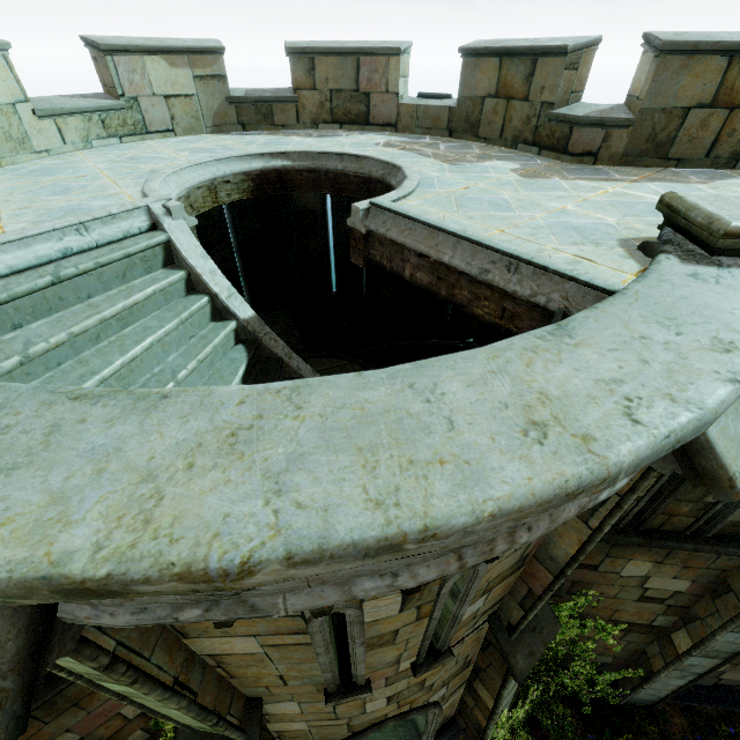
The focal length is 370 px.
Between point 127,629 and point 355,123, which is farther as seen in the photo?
point 355,123

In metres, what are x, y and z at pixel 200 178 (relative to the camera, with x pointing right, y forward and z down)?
(-2.56, 5.60, -2.90)

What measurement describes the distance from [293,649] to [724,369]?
3.53 metres

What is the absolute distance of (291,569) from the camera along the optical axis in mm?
1157

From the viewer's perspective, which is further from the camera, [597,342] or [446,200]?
[446,200]

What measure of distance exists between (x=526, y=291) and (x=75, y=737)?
26.4ft

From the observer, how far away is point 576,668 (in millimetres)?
8312

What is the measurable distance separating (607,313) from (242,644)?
11.6 feet

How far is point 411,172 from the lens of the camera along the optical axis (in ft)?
16.8

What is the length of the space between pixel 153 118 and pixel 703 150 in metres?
9.50

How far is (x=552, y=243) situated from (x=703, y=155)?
4.50 metres

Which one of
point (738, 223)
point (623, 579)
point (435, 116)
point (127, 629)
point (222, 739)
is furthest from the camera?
point (435, 116)

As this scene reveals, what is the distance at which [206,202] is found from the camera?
5.85 metres

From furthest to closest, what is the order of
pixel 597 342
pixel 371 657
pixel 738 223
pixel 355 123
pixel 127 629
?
pixel 355 123, pixel 371 657, pixel 738 223, pixel 127 629, pixel 597 342

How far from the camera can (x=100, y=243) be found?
11.8 feet

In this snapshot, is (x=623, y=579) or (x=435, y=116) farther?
(x=435, y=116)

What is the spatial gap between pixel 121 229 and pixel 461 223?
136 inches

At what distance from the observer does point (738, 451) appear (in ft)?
7.07

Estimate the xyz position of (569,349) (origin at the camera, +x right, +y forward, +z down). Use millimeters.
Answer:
(1031, 1913, -105)

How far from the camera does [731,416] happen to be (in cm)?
224

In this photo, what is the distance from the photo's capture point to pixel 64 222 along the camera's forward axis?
134 inches

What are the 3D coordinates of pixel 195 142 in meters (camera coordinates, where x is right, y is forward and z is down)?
(-3.35, 7.12, -4.37)

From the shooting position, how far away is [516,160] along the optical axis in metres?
6.07
